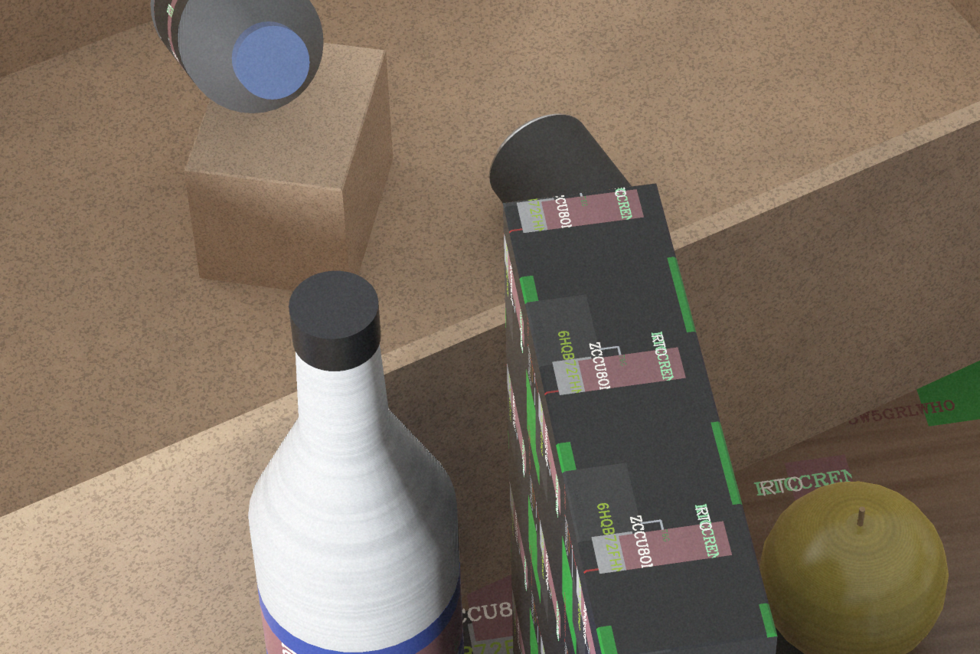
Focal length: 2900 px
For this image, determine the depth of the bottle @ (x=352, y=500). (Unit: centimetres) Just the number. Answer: 101.3
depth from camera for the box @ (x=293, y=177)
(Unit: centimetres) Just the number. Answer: 130.8
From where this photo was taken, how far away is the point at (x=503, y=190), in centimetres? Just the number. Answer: 136.2
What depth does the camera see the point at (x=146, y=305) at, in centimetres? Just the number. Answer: 136.0
